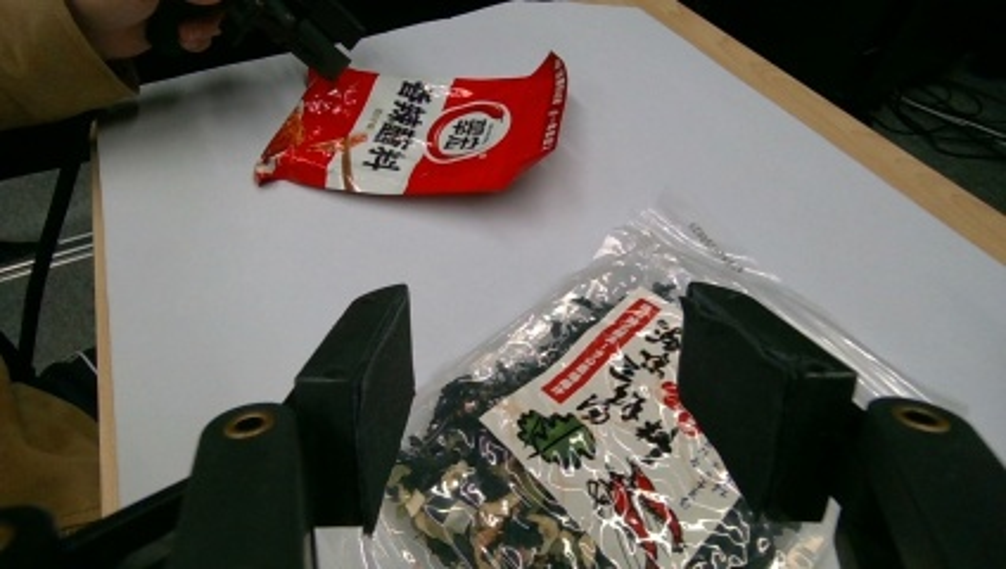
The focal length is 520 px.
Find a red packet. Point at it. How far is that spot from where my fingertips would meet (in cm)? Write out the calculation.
Where the fingertips would meet: pixel (543, 314), depth ~ 11.2 cm
Red packet: pixel (385, 136), depth ~ 38.2 cm
Ahead = object depth - fingertip depth = 38.2 - 11.2 = 27.0 cm
Right of the fingertips ~ -9.5 cm
Down from the fingertips ~ -11.6 cm
Straight-line distance = sqrt(ahead**2 + right**2 + down**2) = sqrt(27.0**2 + (-9.5)**2 + (-11.6)**2) = 30.9 cm
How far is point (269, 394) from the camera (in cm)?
26.8
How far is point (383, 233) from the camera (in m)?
0.337
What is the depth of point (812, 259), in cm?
32.7
